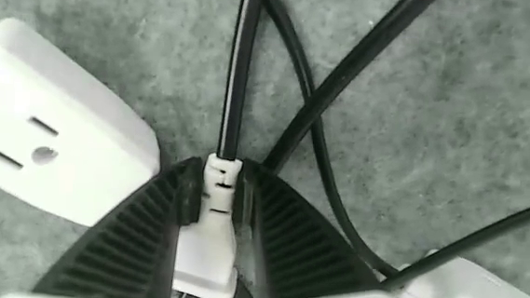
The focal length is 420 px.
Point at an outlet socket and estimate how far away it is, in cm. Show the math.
Position in the image: (33, 132)
Endpoints: (1, 188), (90, 75)
Size in the image = √((90 − 1)² + (188 − 75)²) = 144 px
Actual size ≈ 3.7 cm
Depth = focal length × actual size ÷ size in the image = 420 × 3.7 ÷ 144 = 10.8 cm
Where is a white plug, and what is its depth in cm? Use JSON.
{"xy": [207, 249], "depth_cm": 12.5}
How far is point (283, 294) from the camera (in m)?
0.081
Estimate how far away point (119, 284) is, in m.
0.082
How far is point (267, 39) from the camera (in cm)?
11.6
